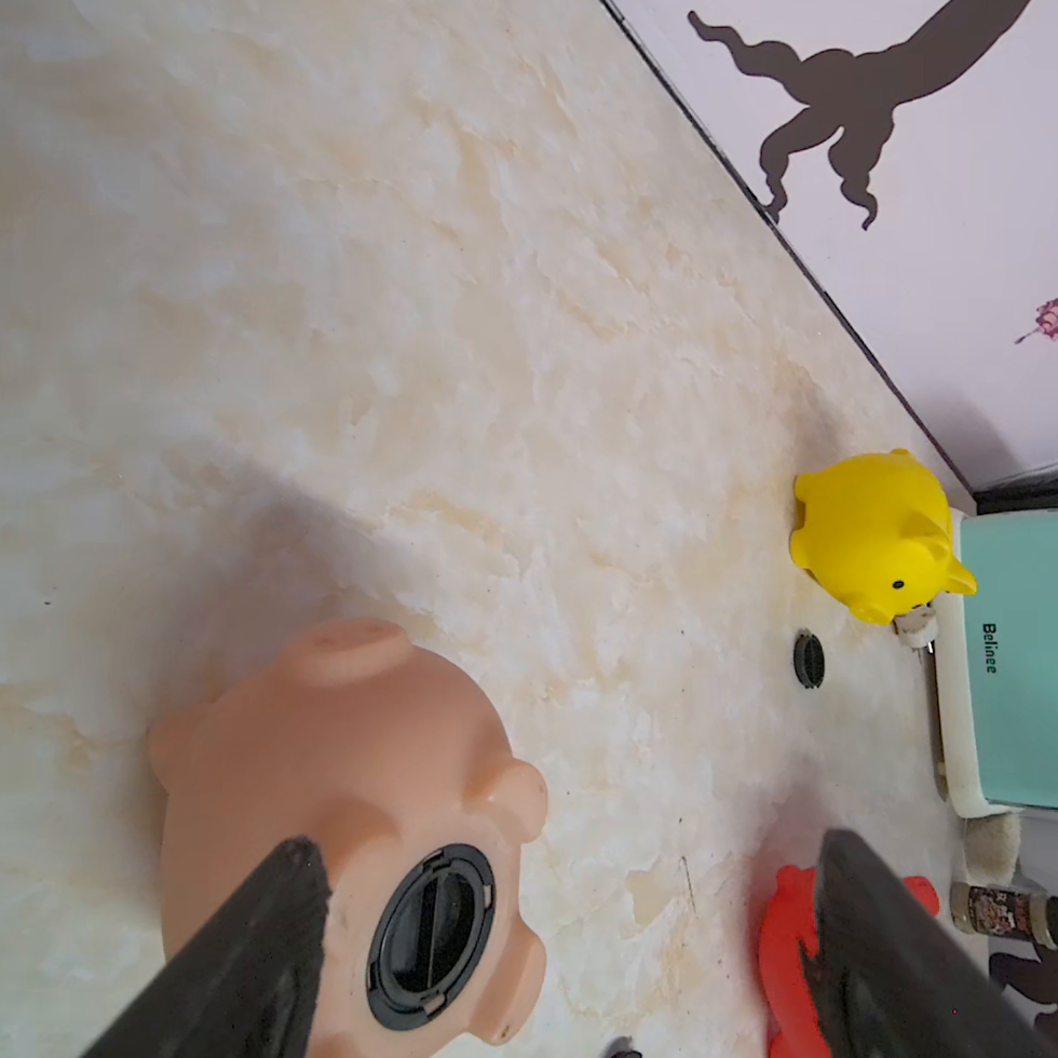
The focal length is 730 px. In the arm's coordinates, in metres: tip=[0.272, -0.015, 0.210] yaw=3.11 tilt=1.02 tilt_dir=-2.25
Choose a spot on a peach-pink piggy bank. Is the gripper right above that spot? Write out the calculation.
Peach-pink piggy bank: pixel (348, 777)
Where the gripper would land: (204, 789)
Offset right in the image ≈ 0.025 m
Offset up in the image ≈ 0.003 m
Image right, in the arm's axes = (cos(yaw), sin(yaw)) = (cos(3.11), sin(3.11)) = (-1.000, 0.032)
Image up, in the arm's axes = (-sin(yaw), cos(yaw)) = (-0.032, -1.000)
Move = offset right × image right + offset up × image up = 0.025 × (-1.000, 0.032) + 0.003 × (-0.032, -1.000) = (-0.025, -0.002) m
New position = tip + move = (0.272, -0.015) + (-0.025, -0.002) = (0.247, -0.017) m
Distance to move = √((-0.025)² + (-0.002)²) = 0.025 m
Lined up (within 0.02 m)? 0.025 ≥ 0.02, so no
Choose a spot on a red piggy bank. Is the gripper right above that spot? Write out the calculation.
Red piggy bank: pixel (784, 968)
Where the gripper would land: (204, 789)
Offset right in the image ≈ 0.357 m
Offset up in the image ≈ -0.125 m
Image right, in the arm's axes = (cos(yaw), sin(yaw)) = (cos(3.11), sin(3.11)) = (-1.000, 0.032)
Image up, in the arm's axes = (-sin(yaw), cos(yaw)) = (-0.032, -1.000)
Move = offset right × image right + offset up × image up = 0.357 × (-1.000, 0.032) + (-0.125) × (-0.032, -1.000) = (-0.353, 0.136) m
New position = tip + move = (0.272, -0.015) + (-0.353, 0.136) = (-0.081, 0.121) m
Distance to move = √((-0.353)² + 0.136²) = 0.378 m
Lined up (within 0.02 m)? 0.378 ≥ 0.02, so no
